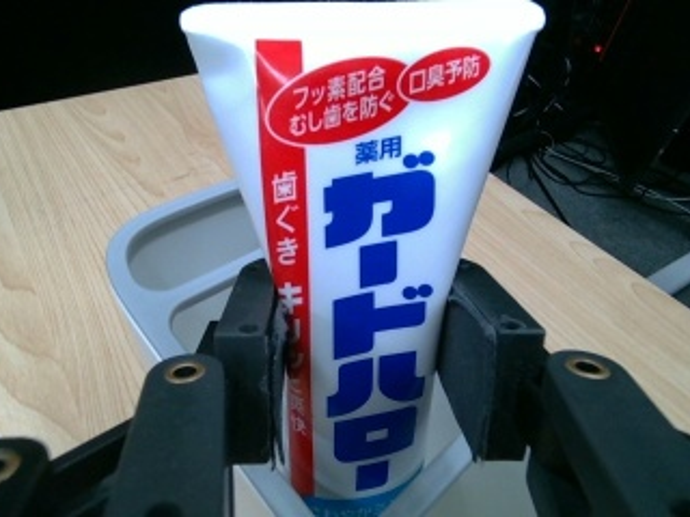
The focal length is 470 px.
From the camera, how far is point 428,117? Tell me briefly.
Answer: Estimated at 69 millimeters.
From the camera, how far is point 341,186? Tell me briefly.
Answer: Estimated at 72 millimeters.
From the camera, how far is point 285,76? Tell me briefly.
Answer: Estimated at 63 millimeters.
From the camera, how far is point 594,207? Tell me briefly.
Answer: Estimated at 1511 millimeters.
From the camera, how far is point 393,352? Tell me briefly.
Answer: Estimated at 87 millimeters.
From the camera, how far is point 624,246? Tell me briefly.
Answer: Estimated at 1394 millimeters.
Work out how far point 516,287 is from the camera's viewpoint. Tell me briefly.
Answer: Around 309 millimeters.
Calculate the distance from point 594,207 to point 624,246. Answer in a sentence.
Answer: The distance is about 173 millimeters.
